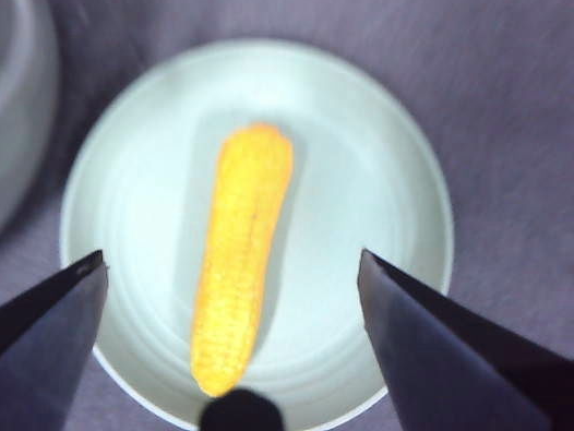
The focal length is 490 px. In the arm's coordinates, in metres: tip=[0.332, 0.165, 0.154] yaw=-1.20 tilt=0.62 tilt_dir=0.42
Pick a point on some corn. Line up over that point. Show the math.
Corn: at (241, 252)
Going straight down, the gripper lands at: (239, 274)
Gap right in the picture ~ 0.001 m
Gap up in the picture ~ 0.010 m
Picture right, in the arm's axes = (cos(yaw), sin(yaw)) = (cos(-1.20), sin(-1.20)) = (0.362, -0.932)
Picture up, in the arm's axes = (-sin(yaw), cos(yaw)) = (0.932, 0.362)
Move = gap right * picture right + gap up * picture up = 0.001 * (0.362, -0.932) + 0.010 * (0.932, 0.362) = (0.010, 0.003) m
New position = tip + move = (0.332, 0.165) + (0.010, 0.003) = (0.342, 0.168) m
Distance to move = sqrt(0.010**2 + 0.003**2) = 0.010 m
Lined up already (within 0.02 m)? 0.010 < 0.02, so yes
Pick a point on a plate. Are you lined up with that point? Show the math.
Plate: at (368, 179)
Going straight down, the gripper lands at: (239, 274)
Gap right in the picture ~ 0.071 m
Gap up in the picture ~ 0.054 m
Picture right, in the arm's axes = (cos(yaw), sin(yaw)) = (cos(-1.20), sin(-1.20)) = (0.362, -0.932)
Picture up, in the arm's axes = (-sin(yaw), cos(yaw)) = (0.932, 0.362)
Move = gap right * picture right + gap up * picture up = 0.071 * (0.362, -0.932) + 0.054 * (0.932, 0.362) = (0.076, -0.047) m
New position = tip + move = (0.332, 0.165) + (0.076, -0.047) = (0.408, 0.118) m
Distance to move = sqrt(0.076**2 + (-0.047)**2) = 0.089 m
Lined up (within 0.02 m)? 0.089 >= 0.02, so no
